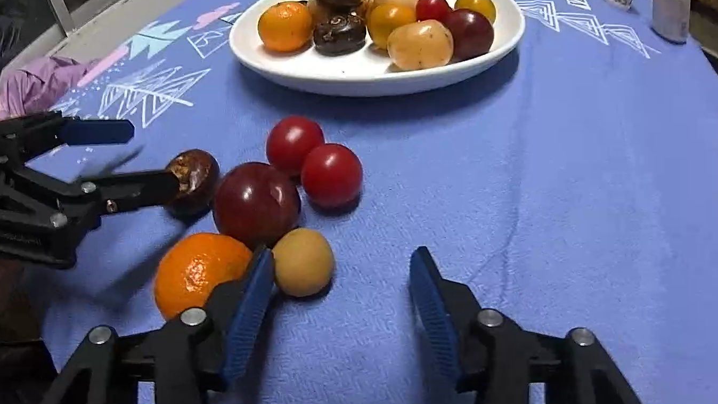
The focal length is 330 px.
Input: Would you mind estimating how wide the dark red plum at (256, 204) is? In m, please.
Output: My estimate is 0.039 m.
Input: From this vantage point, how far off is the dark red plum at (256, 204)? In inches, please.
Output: That's 5.1 in.
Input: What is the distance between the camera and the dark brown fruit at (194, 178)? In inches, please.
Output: 6.5 in or so.
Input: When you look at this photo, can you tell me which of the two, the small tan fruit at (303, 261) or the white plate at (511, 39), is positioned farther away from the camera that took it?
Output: The white plate is more distant.
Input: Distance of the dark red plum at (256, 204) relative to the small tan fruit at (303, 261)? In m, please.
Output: 0.030 m
